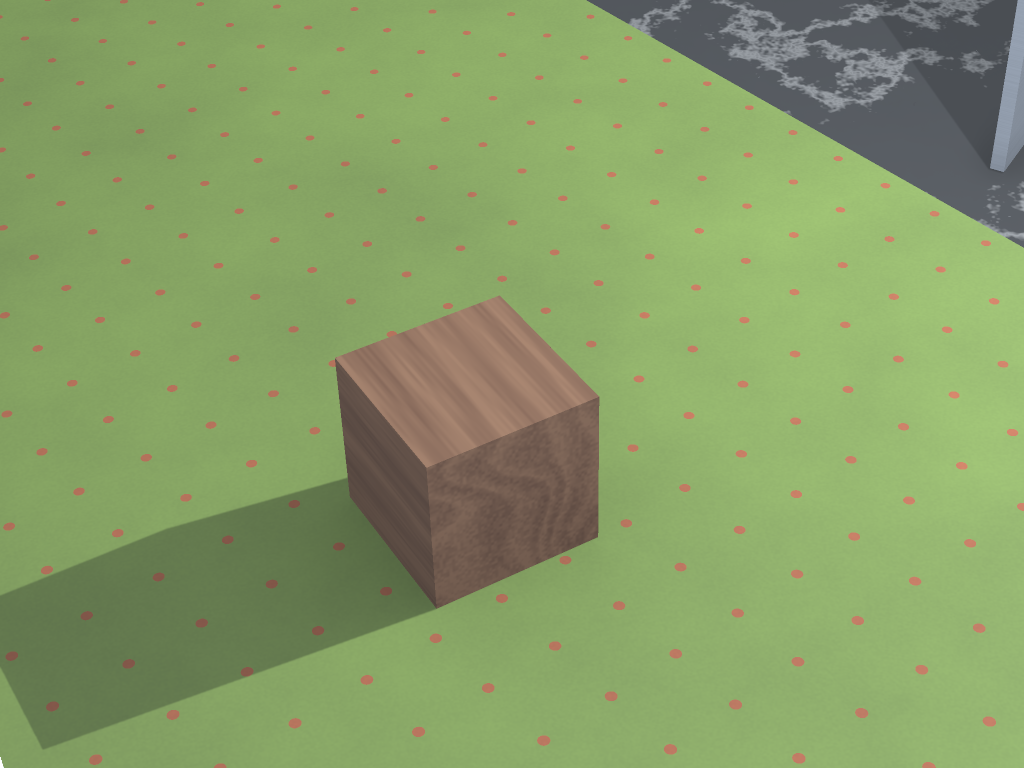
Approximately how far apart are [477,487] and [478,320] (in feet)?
0.13

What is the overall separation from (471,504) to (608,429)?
62 mm

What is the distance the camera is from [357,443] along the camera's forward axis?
0.39 metres

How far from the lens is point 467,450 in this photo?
1.179 feet

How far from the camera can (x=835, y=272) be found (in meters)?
0.46

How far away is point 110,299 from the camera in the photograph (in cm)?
46.2

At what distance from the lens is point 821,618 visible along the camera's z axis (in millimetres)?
376

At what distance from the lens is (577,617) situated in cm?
37.8

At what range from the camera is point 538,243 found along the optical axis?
0.47m

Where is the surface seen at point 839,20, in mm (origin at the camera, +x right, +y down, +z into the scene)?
(356, -395, 2061)

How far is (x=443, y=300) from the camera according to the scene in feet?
1.50

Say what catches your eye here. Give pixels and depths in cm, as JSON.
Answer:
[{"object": "cube", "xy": [470, 448], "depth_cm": 36.0}]

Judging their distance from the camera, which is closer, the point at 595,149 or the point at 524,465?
the point at 524,465

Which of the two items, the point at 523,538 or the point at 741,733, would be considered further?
the point at 523,538

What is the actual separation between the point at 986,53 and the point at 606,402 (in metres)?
1.68

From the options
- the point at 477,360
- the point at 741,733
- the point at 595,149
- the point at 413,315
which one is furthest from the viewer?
the point at 595,149

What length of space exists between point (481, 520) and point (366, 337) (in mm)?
89

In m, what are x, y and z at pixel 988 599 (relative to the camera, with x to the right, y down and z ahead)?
(0.095, 0.043, 0.379)
